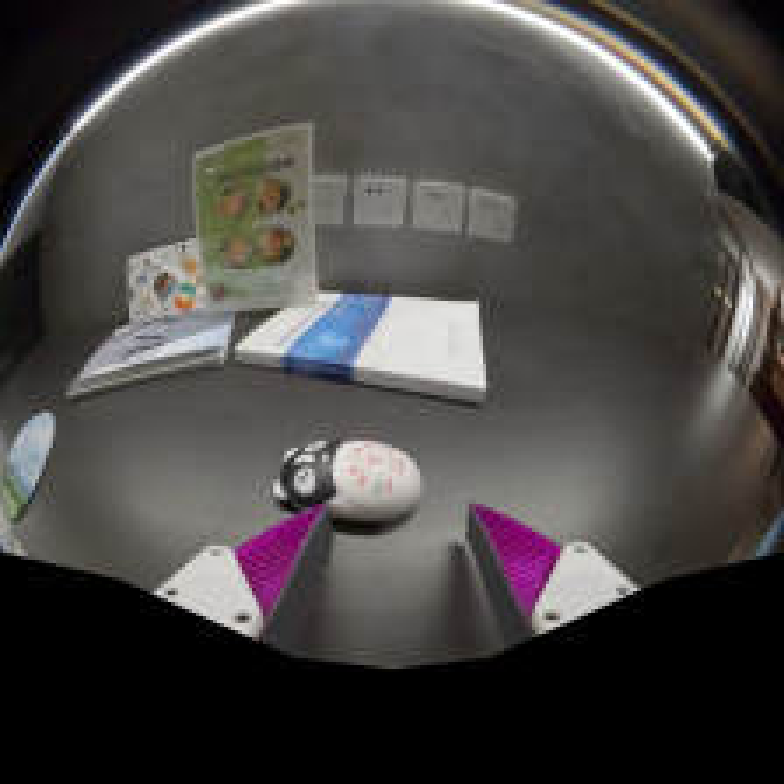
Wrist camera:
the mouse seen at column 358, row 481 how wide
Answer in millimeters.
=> roughly 45 mm
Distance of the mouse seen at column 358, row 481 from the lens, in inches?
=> roughly 7 in
